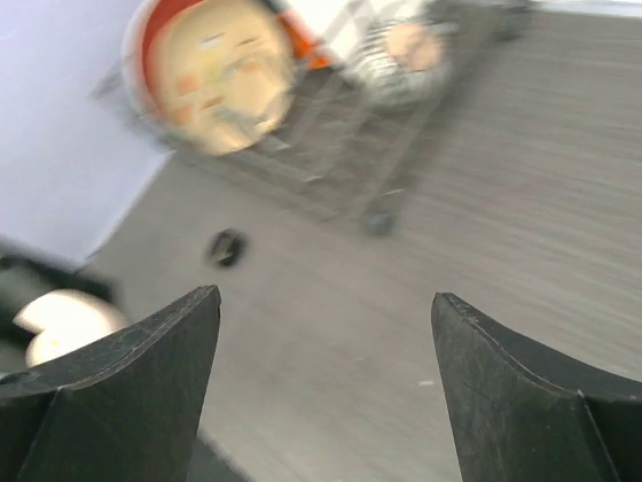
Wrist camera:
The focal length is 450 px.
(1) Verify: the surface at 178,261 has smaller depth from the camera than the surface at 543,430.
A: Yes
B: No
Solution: B: No
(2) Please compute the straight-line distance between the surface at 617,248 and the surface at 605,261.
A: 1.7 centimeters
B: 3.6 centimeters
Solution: A: 1.7 centimeters
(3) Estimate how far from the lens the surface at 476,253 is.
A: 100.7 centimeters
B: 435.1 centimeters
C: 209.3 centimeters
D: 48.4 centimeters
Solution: D: 48.4 centimeters
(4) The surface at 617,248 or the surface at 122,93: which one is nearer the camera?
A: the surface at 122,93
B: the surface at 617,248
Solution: B: the surface at 617,248
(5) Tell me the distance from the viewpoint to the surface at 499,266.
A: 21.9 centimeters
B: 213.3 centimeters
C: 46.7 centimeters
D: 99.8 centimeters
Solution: C: 46.7 centimeters
